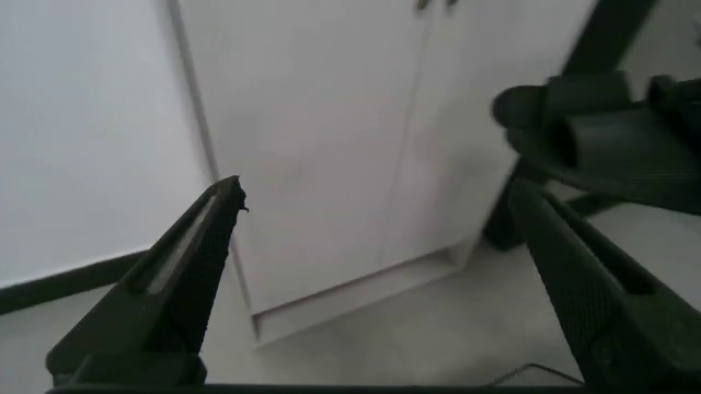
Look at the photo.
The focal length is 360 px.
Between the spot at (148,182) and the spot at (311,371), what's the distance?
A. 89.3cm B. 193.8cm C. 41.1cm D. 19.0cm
C.
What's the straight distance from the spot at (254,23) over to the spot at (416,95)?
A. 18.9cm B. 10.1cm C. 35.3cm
A.
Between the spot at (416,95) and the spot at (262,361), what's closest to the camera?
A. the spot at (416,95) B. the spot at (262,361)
A.
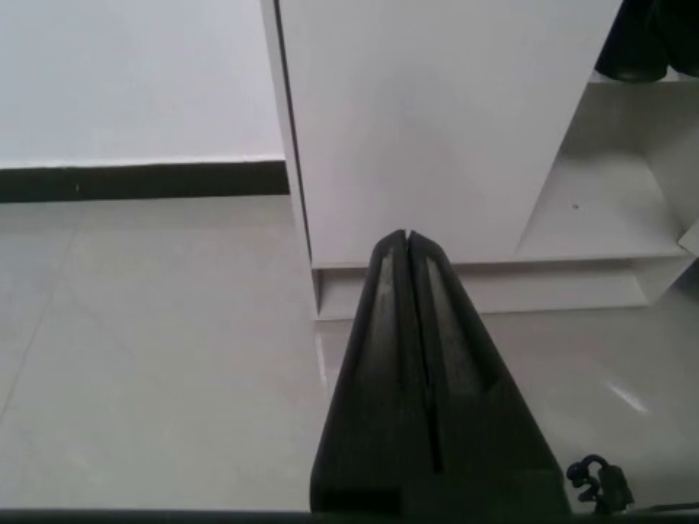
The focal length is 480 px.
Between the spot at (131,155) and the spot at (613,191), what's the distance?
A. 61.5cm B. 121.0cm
A.
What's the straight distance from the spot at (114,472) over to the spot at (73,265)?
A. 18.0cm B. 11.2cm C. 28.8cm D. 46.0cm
C.
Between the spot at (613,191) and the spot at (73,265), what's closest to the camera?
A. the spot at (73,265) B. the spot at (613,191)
B.
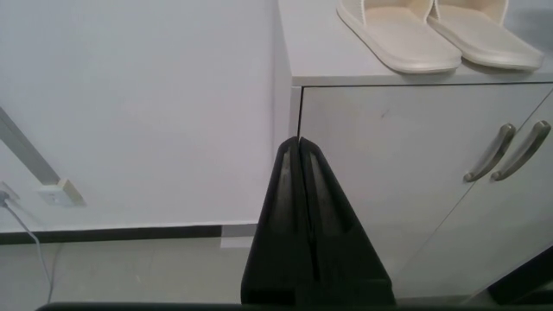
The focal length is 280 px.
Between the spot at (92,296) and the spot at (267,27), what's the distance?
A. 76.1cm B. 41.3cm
A.
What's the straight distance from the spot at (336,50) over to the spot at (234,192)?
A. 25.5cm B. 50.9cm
B.
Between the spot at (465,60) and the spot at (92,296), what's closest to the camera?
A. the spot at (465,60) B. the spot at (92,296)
A.
